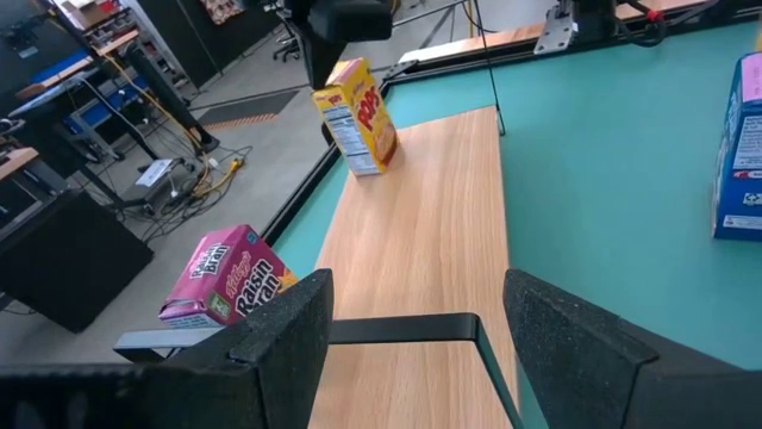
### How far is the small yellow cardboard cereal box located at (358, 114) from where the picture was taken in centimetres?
43.8 cm

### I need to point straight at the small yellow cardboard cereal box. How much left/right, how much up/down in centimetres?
4.1 cm to the left, then 1.6 cm up

